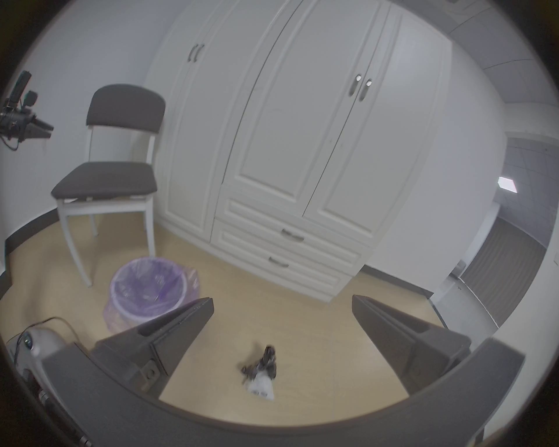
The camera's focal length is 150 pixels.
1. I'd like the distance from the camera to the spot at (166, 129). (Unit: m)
about 0.600 metres
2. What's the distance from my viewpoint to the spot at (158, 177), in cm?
about 72.0 centimetres
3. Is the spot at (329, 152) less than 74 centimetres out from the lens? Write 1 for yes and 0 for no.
1
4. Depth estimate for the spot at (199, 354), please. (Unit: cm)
about 39.3 centimetres
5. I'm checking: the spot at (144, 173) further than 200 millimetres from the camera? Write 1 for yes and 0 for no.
1
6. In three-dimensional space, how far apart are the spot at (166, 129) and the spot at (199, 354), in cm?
about 103.5 centimetres
